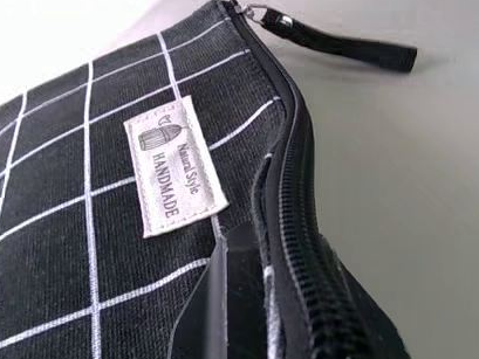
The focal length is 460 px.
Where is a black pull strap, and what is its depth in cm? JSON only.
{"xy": [384, 55], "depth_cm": 17.9}
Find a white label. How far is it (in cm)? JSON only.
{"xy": [178, 186], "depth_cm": 13.4}
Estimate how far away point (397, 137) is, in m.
0.15
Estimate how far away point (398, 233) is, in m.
0.13
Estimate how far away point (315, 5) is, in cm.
24.0
